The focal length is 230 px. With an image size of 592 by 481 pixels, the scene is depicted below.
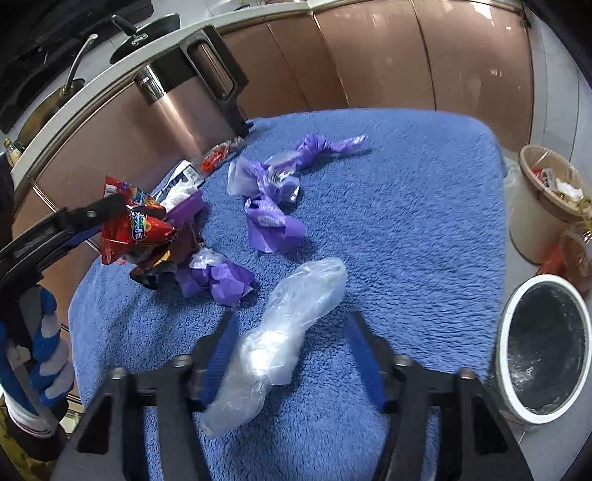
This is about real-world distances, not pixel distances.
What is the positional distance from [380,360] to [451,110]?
3.498 feet

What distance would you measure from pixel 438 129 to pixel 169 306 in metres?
0.346

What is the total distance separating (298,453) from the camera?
80mm

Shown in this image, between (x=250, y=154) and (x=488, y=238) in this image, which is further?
(x=250, y=154)

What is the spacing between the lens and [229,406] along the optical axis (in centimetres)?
8.6

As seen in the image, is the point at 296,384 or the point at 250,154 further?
the point at 250,154

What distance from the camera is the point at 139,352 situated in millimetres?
167

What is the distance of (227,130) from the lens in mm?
376

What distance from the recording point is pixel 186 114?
325mm

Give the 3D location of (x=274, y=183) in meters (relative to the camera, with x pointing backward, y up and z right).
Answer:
(-0.190, 0.048, -0.018)

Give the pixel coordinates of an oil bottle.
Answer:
(577,255)

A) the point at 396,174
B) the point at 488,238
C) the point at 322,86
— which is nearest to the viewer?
the point at 488,238

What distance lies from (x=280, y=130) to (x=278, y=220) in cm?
25.8

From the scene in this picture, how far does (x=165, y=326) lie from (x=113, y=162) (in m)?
0.468

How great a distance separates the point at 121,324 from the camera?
20.6 cm

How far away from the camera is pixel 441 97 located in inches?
26.71

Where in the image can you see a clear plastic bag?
[289,334]

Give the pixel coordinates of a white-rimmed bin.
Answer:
[543, 349]

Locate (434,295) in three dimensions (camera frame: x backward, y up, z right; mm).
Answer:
(-111, -29, 79)

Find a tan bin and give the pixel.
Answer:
(540, 199)

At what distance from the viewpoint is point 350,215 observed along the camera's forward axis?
0.174 meters
